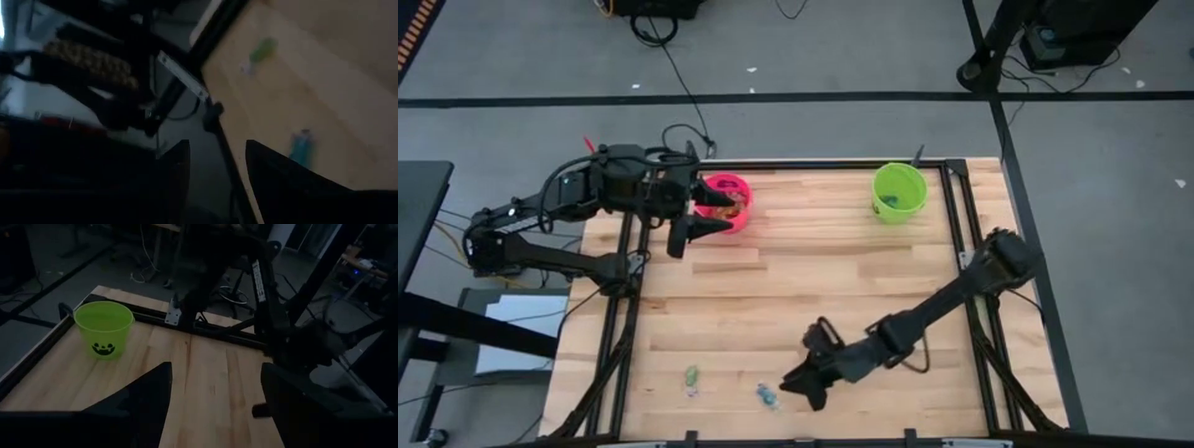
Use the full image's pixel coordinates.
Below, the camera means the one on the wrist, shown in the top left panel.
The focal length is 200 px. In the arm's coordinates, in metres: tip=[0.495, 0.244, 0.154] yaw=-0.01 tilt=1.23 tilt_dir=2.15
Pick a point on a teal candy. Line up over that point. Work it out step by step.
Teal candy: pixel (303, 144)
Going straight down, the gripper lands at: (357, 181)
Error right in the image ≈ -0.036 m
Error up in the image ≈ 0.047 m
Image right, in the arm's axes = (cos(yaw), sin(yaw)) = (cos(-0.01), sin(-0.01)) = (1.000, -0.010)
Image up, in the arm's axes = (-sin(yaw), cos(yaw)) = (0.010, 1.000)
Move = error right · image right + error up · image up = -0.036 · (1.000, -0.010) + 0.047 · (0.010, 1.000) = (-0.036, 0.047) m
Target = tip + move = (0.495, 0.244) + (-0.036, 0.047) = (0.459, 0.291) m
Length of the move = √((-0.036)² + 0.047²) = 0.059 m
Lined up before the move (within 0.02 m)? 0.059 ≥ 0.02, so no
